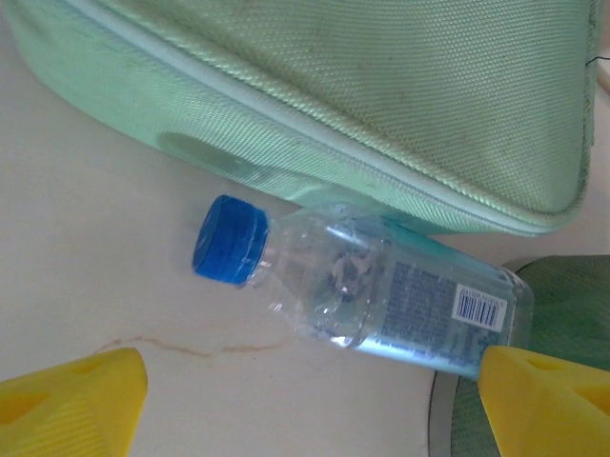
- How far is the spot at pixel <273, 48> to the spot at pixel <81, 356> (mm)? Digits only.
= 132
- Looking at this photo, what's the depth of the spot at pixel <120, 166> (mm)? Digits only.
= 152
- Distance of the spot at pixel <434, 228> from the lens (mm)? Digits only.
= 150
- Please tell me the depth of the spot at pixel <469, 147> as seen from the camera. [mm] Digits only.
= 116
- What's the distance from my viewpoint to the spot at pixel <580, 50> (mm)? Digits only.
= 153
- Between the spot at pixel <434, 228> and the spot at pixel <469, 147>, how far is it (mm)? Digits only.
= 42
- Give me the depth of the spot at pixel <81, 356>. [mm] Digits only.
= 142
- Estimate depth: the spot at pixel <273, 48>. [mm] Digits only.
= 87
